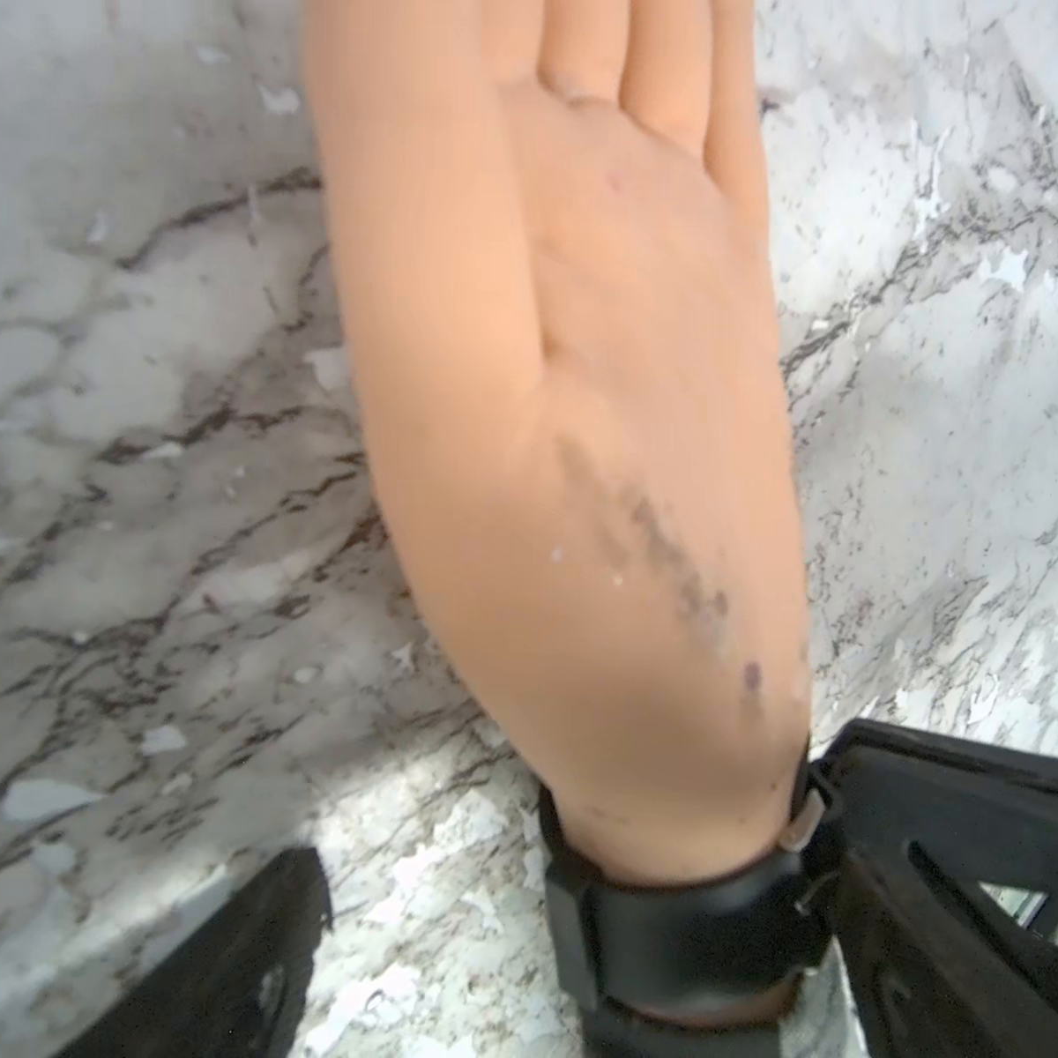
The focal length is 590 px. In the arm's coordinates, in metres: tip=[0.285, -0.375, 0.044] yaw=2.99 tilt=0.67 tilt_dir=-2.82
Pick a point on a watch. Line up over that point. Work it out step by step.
Watch: at (686, 949)
Going straight down, the gripper lands at: (573, 874)
Error right in the image ≈ 0.011 m
Error up in the image ≈ -0.008 m
Image right, in the arm's axes = (cos(yaw), sin(yaw)) = (cos(2.99), sin(2.99)) = (-0.989, 0.151)
Image up, in the arm's axes = (-sin(yaw), cos(yaw)) = (-0.151, -0.989)
Move = error right × image right + error up × image up = 0.011 × (-0.989, 0.151) + (-0.008) × (-0.151, -0.989) = (-0.010, 0.010) m
Target = tip + move = (0.285, -0.375) + (-0.010, 0.010) = (0.275, -0.365) m
Length of the move = √((-0.010)² + 0.010²) = 0.014 m
Already lined up (within 0.02 m)? 0.014 < 0.02, so yes
